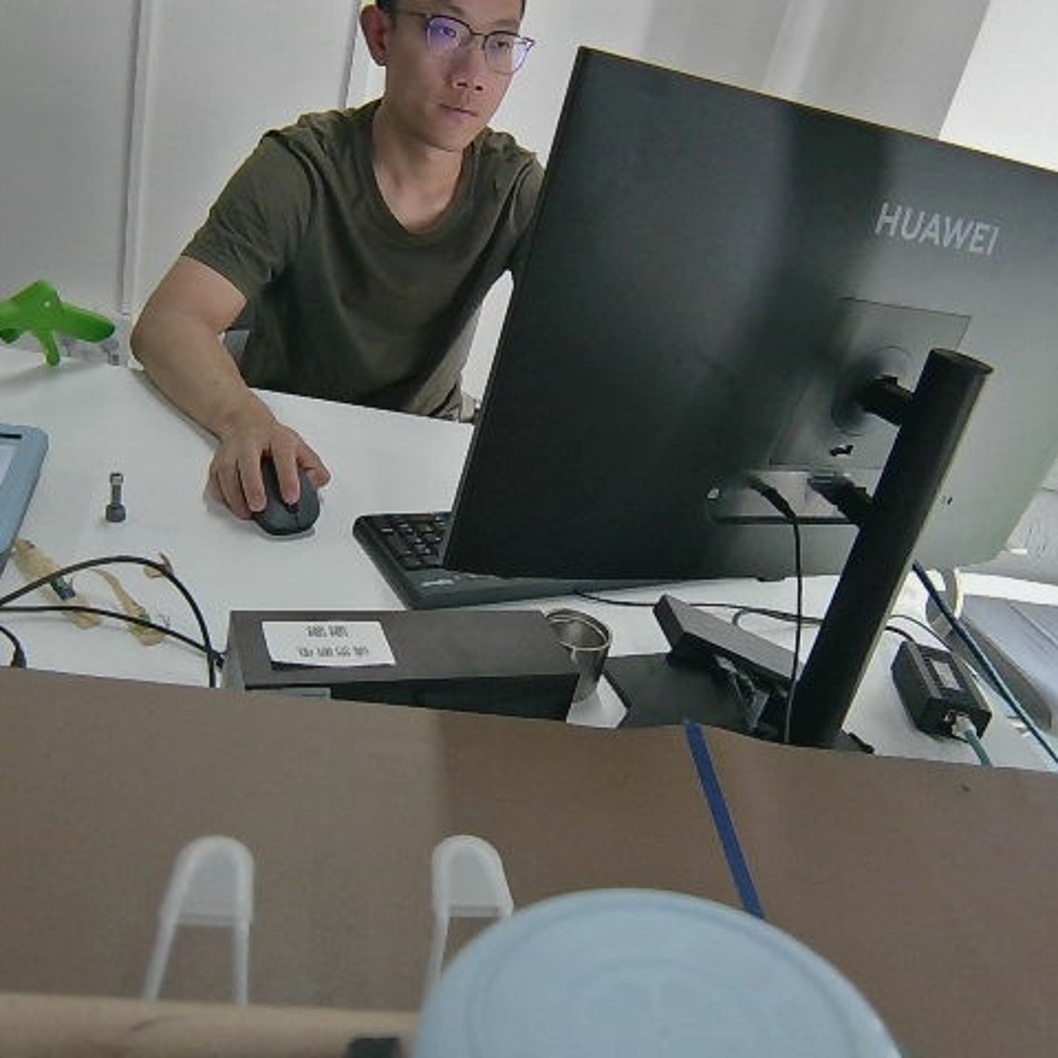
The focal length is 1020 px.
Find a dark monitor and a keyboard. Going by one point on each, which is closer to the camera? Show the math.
Dark monitor: pixel (748, 254), depth: about 59.0 cm
Keyboard: pixel (402, 541), depth: about 91.2 cm
Compare the depths: 59.0 < 91.2
Closer: dark monitor
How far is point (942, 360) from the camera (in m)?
0.62
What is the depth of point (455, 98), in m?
1.16
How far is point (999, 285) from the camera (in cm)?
68.0
